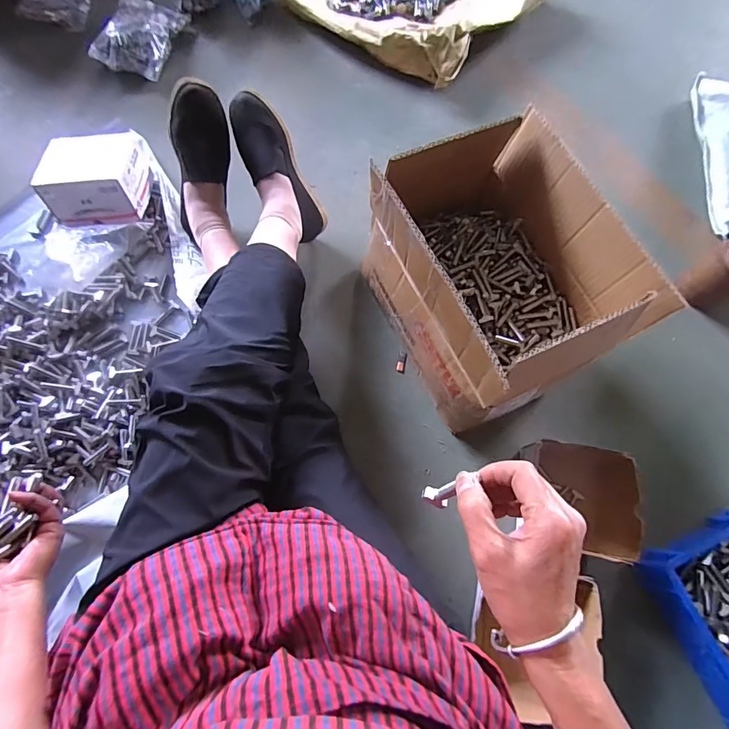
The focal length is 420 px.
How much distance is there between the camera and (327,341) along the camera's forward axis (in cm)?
75.3

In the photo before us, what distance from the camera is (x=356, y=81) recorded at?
0.947 m

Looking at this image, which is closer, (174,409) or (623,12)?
(174,409)

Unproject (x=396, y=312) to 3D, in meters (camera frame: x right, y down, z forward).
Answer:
(0.049, -0.082, 0.676)

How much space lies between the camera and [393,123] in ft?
2.936

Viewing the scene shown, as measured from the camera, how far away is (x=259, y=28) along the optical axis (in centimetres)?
99.1

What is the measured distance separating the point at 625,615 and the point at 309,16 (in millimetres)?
1324

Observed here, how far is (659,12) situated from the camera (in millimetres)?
1133

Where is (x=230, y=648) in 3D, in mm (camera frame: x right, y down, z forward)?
(-103, 217, 315)

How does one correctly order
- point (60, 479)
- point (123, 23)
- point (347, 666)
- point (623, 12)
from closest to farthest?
point (347, 666), point (60, 479), point (123, 23), point (623, 12)

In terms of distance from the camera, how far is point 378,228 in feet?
2.086

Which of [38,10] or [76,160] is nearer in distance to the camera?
[76,160]

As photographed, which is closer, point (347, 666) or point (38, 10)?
point (347, 666)

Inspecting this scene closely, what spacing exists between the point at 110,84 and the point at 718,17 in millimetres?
1501

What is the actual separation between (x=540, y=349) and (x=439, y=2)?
1019mm

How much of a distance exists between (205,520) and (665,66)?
1.347 metres

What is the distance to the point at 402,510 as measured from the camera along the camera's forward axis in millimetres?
652

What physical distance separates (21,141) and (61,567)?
2.817 ft

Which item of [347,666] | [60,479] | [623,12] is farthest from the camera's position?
[623,12]

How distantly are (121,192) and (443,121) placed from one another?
63.6cm

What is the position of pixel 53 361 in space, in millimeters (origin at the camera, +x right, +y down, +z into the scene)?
(-507, -4, 669)

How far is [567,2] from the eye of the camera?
3.690 feet

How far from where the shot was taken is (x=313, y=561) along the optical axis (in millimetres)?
348
